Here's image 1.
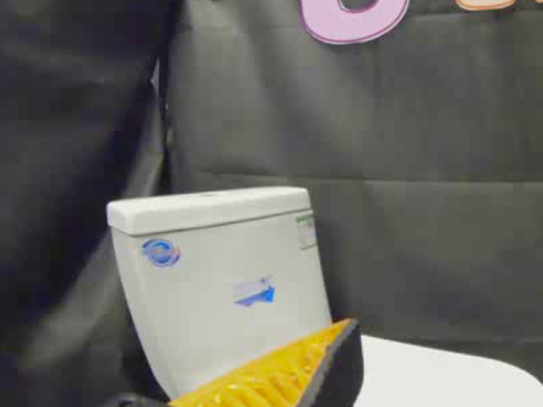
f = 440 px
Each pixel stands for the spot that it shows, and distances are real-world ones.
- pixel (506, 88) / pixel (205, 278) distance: 61.9 centimetres.
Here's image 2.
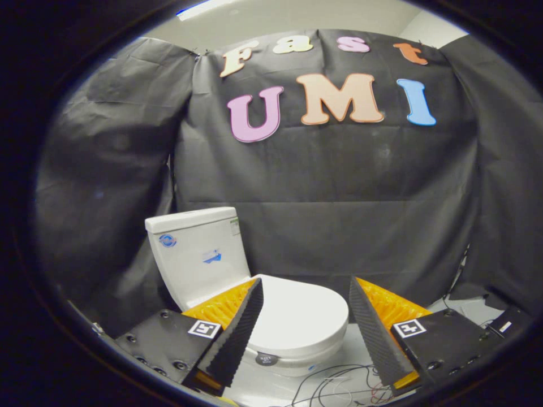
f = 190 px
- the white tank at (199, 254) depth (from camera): 52.5 centimetres.
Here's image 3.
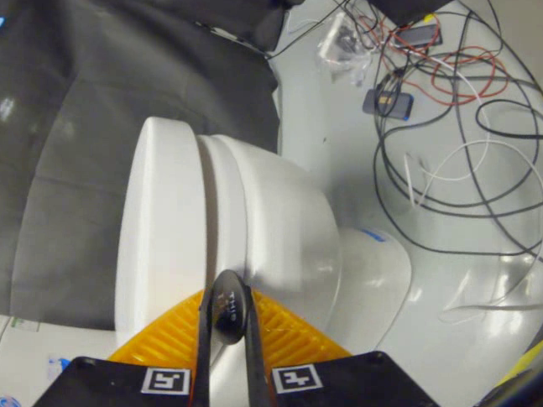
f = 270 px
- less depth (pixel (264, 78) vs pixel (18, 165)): Pixel (18, 165).
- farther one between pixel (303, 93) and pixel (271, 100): Pixel (271, 100).
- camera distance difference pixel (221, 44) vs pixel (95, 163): 23.6 centimetres.
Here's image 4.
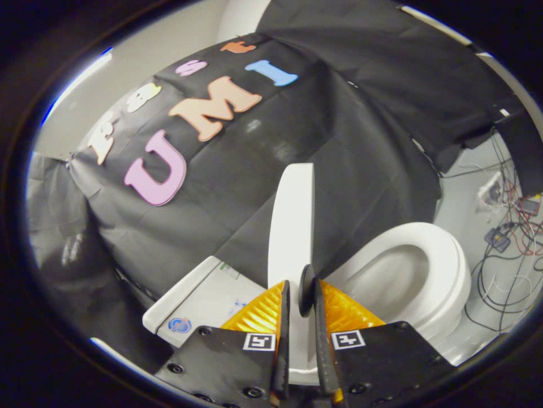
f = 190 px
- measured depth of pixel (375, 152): 72.8 centimetres.
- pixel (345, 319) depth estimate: 7.9 centimetres.
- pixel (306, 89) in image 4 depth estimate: 73.0 centimetres.
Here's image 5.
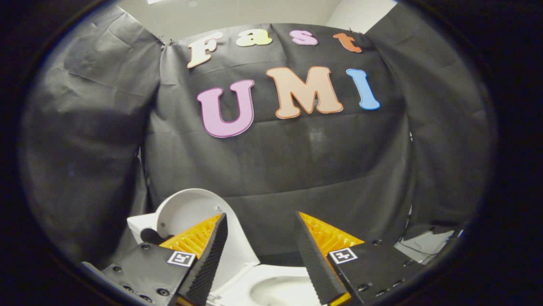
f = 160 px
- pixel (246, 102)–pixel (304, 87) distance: 29.2 centimetres.
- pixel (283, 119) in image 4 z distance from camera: 70.8 centimetres.
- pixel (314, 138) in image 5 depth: 68.1 centimetres.
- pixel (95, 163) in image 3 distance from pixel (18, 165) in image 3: 20.4 centimetres.
